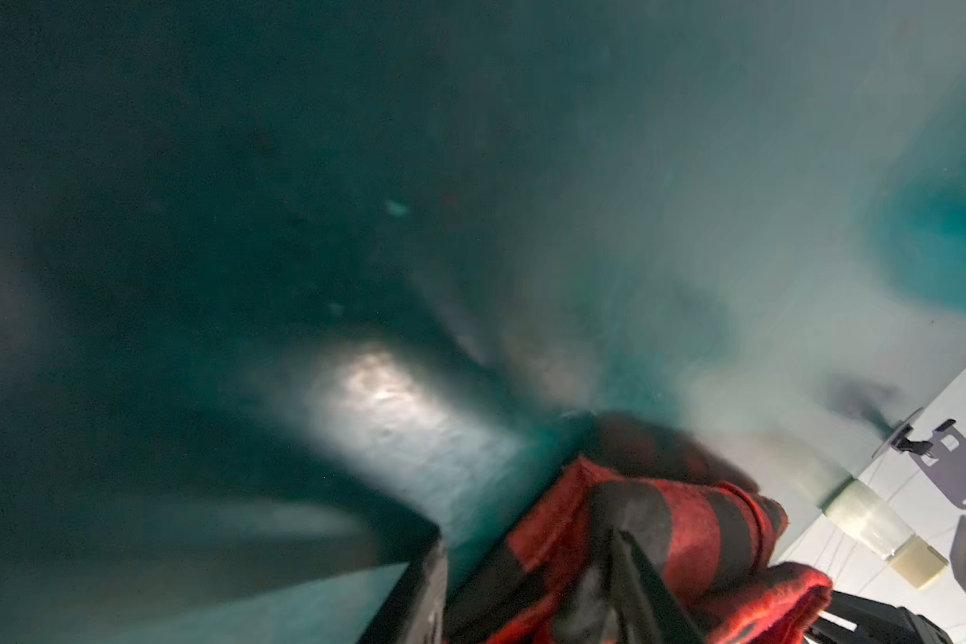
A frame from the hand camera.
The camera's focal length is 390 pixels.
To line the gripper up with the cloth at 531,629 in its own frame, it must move 1.8 cm down.
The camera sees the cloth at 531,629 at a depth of 9.9 cm.
